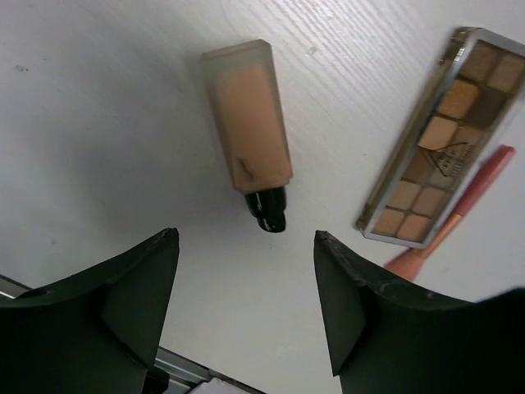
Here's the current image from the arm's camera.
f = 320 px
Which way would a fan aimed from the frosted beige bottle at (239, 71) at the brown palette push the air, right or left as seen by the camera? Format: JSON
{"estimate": "right"}
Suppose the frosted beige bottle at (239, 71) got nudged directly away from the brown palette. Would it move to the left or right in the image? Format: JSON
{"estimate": "left"}
